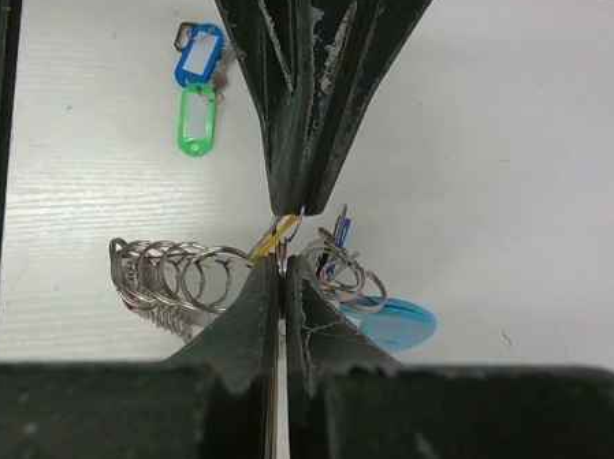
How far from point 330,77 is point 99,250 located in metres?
0.23

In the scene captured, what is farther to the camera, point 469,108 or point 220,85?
point 469,108

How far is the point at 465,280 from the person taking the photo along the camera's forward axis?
350 millimetres

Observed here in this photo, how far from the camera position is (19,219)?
1.002 feet

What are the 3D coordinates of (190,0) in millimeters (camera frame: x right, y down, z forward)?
(-80, -158, 358)

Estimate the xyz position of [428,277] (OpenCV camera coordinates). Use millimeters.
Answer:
(78, 31, 345)

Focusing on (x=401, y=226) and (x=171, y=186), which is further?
(x=401, y=226)

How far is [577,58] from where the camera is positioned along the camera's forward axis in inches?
16.16

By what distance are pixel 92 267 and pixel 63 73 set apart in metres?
0.13

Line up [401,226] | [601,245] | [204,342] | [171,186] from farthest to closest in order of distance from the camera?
[601,245]
[401,226]
[171,186]
[204,342]

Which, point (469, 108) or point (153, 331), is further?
point (469, 108)

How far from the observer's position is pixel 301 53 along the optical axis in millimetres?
116

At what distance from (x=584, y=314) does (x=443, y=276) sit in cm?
10.1

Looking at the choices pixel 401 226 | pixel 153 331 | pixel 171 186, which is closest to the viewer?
pixel 153 331

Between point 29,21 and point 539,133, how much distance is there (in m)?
0.36

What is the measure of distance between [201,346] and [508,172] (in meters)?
0.33

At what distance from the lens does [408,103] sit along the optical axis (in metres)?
0.37

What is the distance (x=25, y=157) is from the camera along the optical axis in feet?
1.03

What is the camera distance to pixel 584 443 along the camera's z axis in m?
0.03

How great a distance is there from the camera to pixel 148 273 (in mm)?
169

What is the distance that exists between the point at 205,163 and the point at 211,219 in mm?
37

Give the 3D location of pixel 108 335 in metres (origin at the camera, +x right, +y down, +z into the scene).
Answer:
(-0.112, 0.060, 0.301)

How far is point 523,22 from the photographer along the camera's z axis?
0.41 m
